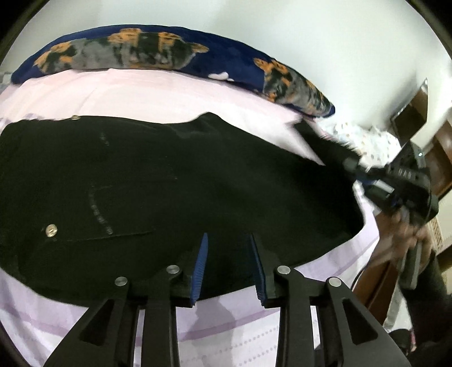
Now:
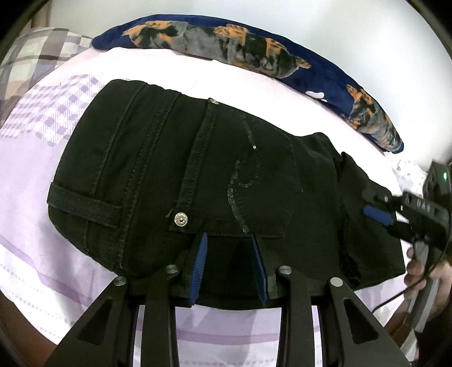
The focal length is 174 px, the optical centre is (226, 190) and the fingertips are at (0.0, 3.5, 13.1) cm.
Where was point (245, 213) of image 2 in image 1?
[106, 215]
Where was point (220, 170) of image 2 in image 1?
[80, 181]
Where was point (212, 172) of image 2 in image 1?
[74, 187]
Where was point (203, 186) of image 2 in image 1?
[67, 198]
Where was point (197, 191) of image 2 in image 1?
[63, 203]
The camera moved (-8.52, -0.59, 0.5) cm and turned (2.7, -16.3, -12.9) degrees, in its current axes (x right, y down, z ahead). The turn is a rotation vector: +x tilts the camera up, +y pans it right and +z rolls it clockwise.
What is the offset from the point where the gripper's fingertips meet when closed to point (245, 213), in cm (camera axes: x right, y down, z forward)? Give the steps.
Same point in image 1: (106, 215)
Lens distortion: too large to triangulate
Depth ≈ 13.9 cm
Right of the camera = (x - centre x) * depth / focal length = (245 - 226) * 13.9 / 174 = 1.5 cm
Down from the camera = (y - centre y) * depth / focal length = (213 - 190) * 13.9 / 174 = 1.8 cm
From the fingertips = (right, down, depth) - fingertips = (1.5, 1.8, 13.9) - (0.0, 3.5, 13.1) = (1.5, -1.7, 0.8) cm
Between the fingers? maybe
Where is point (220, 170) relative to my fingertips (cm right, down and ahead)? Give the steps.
Same point in image 1: (80, 181)
Lens distortion: too large to triangulate
Depth ≈ 13.9 cm
Right of the camera = (x - centre x) * depth / focal length = (220 - 226) * 13.9 / 174 = -0.5 cm
Down from the camera = (y - centre y) * depth / focal length = (170 - 190) * 13.9 / 174 = -1.6 cm
From the fingertips = (right, down, depth) - fingertips = (-0.5, -1.6, 13.9) - (0.0, 3.5, 13.1) = (-0.5, -5.1, 0.8) cm
Between the fingers? no
